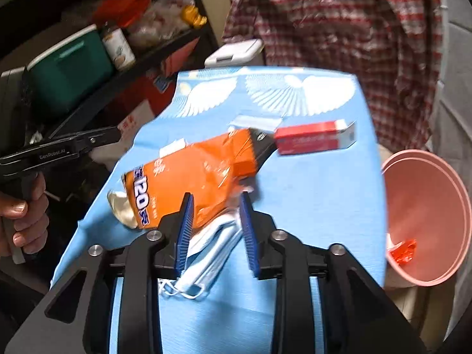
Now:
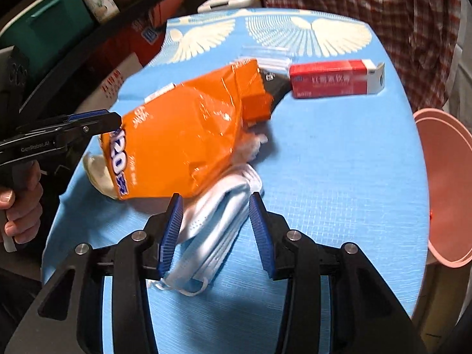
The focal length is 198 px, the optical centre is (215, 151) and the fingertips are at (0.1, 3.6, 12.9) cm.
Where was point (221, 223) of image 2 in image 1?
[216, 246]
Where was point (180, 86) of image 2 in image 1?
[189, 146]
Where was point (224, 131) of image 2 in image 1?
[221, 183]
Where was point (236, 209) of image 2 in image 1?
[227, 237]
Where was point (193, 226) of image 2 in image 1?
[197, 246]
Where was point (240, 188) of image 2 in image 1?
[230, 223]
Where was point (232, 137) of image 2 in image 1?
[227, 188]
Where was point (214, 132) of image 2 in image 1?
[214, 183]
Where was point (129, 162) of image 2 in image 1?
[151, 201]
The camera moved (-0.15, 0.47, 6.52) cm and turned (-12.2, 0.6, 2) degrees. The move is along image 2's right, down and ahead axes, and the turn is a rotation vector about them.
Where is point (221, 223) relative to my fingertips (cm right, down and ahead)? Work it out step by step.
Match in image 1: (216, 246)
Lens distortion: too large to triangulate
Depth by eye ≈ 12.4 cm
Right of the camera ≈ 0.4 cm
Down from the camera ≈ 4.7 cm
Offset = (right, down, depth) - fingertips = (0.4, 4.7, 12.4) - (0.1, 3.6, 12.9) = (0.3, 1.1, -0.5) cm
Would closing now pinch that exact spot? yes
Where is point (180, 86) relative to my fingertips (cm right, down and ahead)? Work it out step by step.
Match in image 1: (189, 146)
Lens distortion: too large to triangulate
Depth by eye ≈ 18.7 cm
Right of the camera ≈ -3.5 cm
Down from the camera ≈ -6.4 cm
Offset = (right, down, depth) - fingertips = (-3.5, -6.4, 18.7) - (0.1, 3.6, 12.9) = (-3.6, -10.0, 5.8) cm
Would closing now pinch that exact spot? no
